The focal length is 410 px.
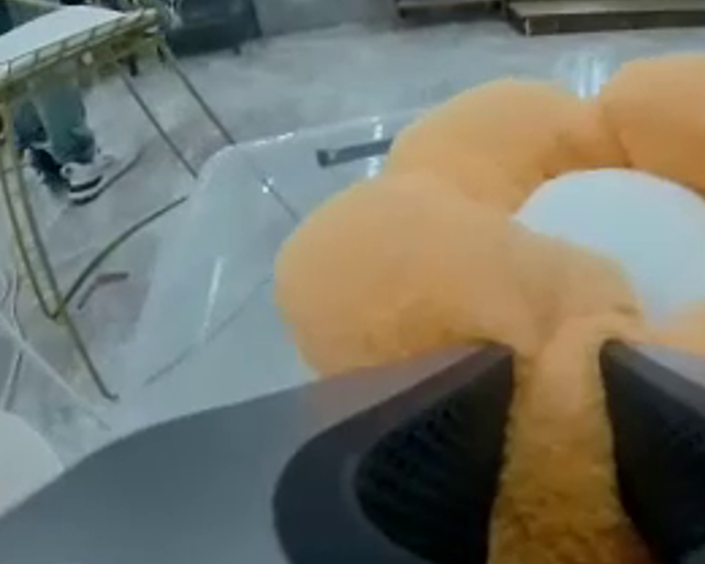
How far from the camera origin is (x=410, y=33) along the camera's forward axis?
1.88 metres

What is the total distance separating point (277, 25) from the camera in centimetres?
233.7

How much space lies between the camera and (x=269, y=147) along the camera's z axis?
1.838 ft

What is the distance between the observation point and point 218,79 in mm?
1888

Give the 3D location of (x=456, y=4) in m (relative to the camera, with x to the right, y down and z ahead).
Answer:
(0.455, -1.485, 1.866)

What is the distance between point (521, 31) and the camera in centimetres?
157.8

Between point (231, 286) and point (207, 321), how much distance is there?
6.2 centimetres

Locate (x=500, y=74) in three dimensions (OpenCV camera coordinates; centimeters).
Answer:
(48.8, -73.5, 128.8)

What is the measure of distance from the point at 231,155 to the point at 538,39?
5.306 feet

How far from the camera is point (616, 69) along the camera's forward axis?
44.78 inches

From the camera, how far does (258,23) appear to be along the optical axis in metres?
2.35

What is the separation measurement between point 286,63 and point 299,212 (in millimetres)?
1555

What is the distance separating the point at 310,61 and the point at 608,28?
1.48 m

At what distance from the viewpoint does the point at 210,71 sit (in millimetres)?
2022

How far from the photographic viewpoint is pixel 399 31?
76.73 inches

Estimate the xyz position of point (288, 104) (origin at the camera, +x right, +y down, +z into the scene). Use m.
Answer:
(-0.261, -0.611, 1.480)
